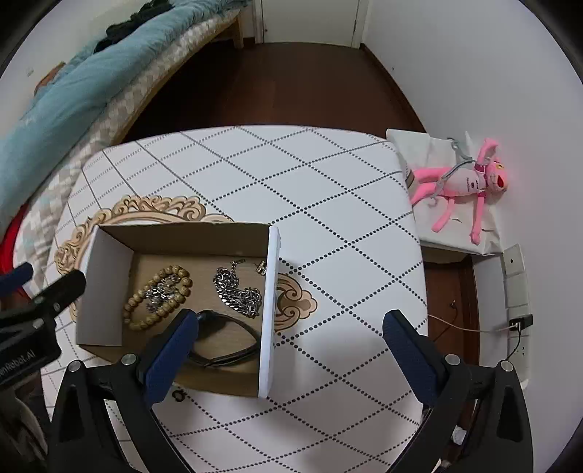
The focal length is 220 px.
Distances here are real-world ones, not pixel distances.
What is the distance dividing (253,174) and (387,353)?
249 mm

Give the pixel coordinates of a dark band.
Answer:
(226,342)

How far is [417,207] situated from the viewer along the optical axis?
531 mm

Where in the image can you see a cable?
(519, 341)

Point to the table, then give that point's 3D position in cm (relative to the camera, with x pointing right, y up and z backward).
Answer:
(292, 182), at (0.3, 7.6, -25.5)

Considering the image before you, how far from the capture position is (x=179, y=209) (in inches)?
9.55

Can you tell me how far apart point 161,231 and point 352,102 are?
47.66 inches

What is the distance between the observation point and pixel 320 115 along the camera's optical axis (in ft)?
3.073

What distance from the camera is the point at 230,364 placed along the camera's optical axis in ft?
0.604

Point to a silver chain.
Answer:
[237, 295]

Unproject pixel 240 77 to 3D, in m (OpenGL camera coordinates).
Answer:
(-0.306, 1.061, -1.083)

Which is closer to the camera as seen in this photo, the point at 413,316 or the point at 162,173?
the point at 413,316

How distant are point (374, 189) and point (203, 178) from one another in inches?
8.30

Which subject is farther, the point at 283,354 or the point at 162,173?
the point at 162,173

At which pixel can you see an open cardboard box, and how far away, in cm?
(270, 309), 13.7 cm

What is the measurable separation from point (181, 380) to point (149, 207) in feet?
0.699

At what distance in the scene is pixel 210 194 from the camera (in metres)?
0.250

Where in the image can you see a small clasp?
(261, 268)

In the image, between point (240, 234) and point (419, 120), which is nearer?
point (240, 234)

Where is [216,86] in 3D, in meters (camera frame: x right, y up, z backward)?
(-0.442, 0.979, -1.049)

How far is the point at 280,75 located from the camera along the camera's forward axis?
3.580 feet

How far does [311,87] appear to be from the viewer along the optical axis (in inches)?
40.80

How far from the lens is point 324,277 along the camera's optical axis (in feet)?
0.712
